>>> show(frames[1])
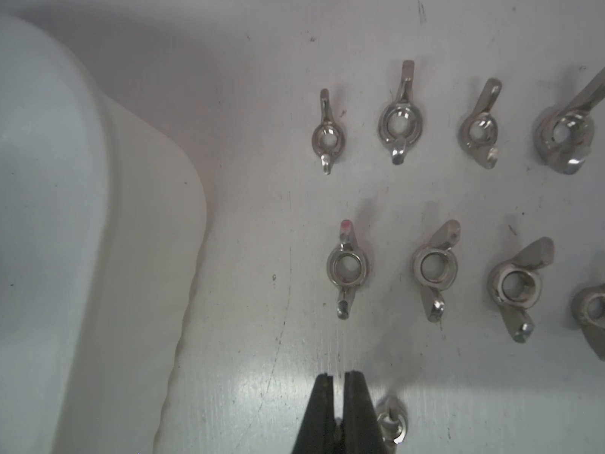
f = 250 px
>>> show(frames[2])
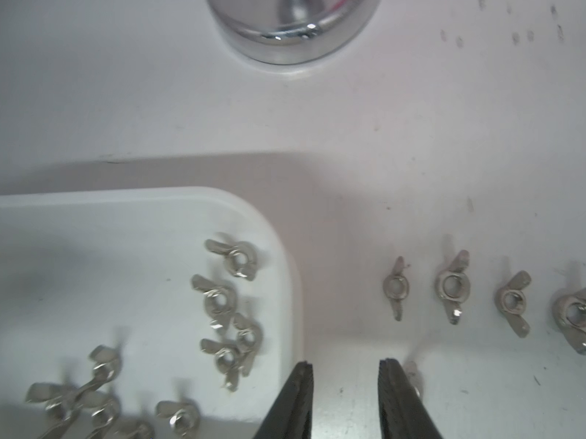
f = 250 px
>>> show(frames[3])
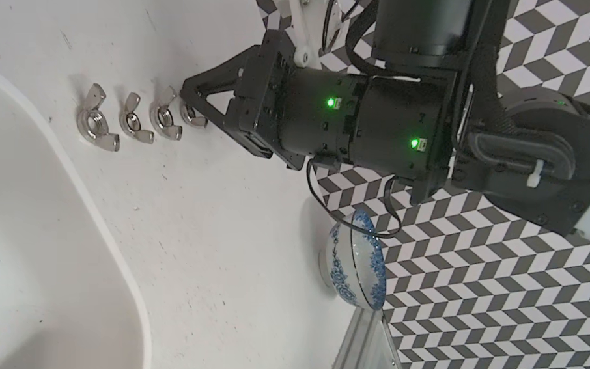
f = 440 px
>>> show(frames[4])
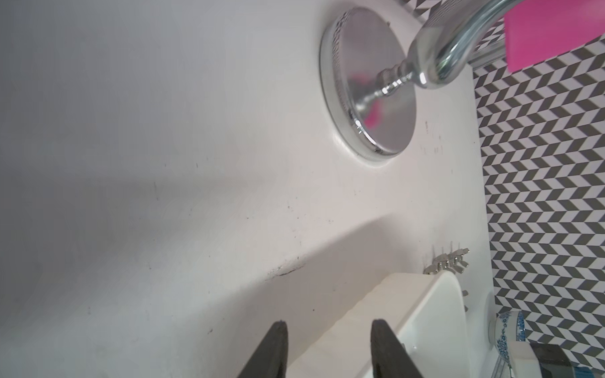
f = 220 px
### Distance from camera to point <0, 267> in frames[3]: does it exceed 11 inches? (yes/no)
No.

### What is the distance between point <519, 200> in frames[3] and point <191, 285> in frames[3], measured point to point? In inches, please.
8.4 inches.

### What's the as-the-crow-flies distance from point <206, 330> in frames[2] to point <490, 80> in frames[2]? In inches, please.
10.0 inches.

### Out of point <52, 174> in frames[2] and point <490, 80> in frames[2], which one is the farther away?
Point <52, 174> in frames[2].

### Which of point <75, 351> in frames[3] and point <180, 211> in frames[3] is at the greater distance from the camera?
Point <180, 211> in frames[3].

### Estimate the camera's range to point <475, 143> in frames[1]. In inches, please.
4.5 inches.

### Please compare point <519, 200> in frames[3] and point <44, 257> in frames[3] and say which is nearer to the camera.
Point <44, 257> in frames[3].

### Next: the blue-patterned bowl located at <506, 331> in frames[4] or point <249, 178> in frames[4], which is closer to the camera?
Point <249, 178> in frames[4].

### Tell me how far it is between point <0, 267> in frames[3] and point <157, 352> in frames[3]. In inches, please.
4.8 inches.

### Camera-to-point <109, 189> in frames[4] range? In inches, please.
4.7 inches.

